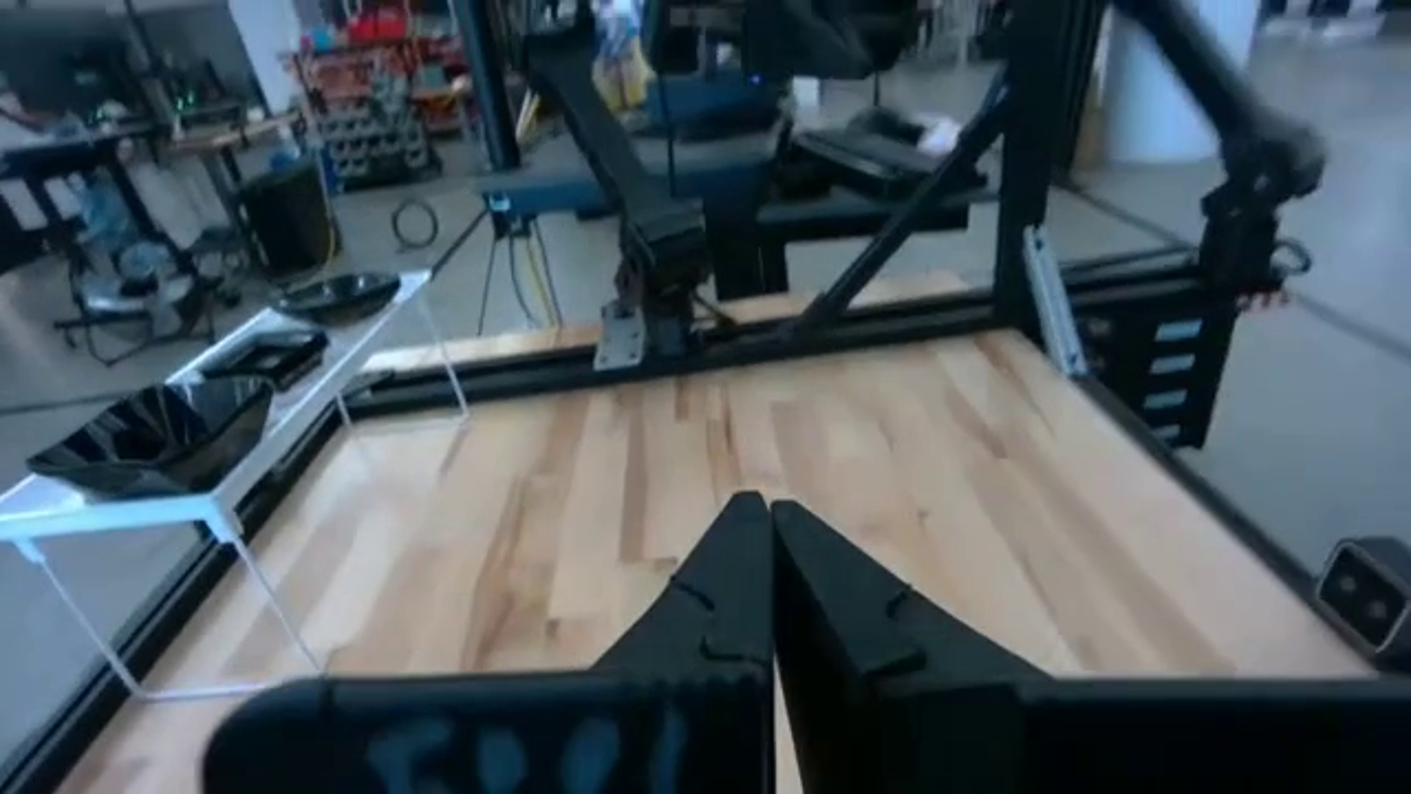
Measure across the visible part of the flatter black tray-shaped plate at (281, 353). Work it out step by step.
Real size ≈ 7.4 cm
Edges: (212, 361), (318, 361)
Apparent size = 318 − 212 = 106 px
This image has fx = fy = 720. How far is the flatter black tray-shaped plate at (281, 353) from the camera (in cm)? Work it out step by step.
Distance = focal length × real size / apparent size = 720 × 7.4 / 106 = 50.3 cm
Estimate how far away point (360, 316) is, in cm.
57.7
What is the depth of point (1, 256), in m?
3.547
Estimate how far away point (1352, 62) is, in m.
4.291
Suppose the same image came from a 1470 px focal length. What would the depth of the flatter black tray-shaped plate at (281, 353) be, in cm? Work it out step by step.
Distance = focal length × real size / apparent size = 1470 × 7.4 / 106 = 102.6 cm
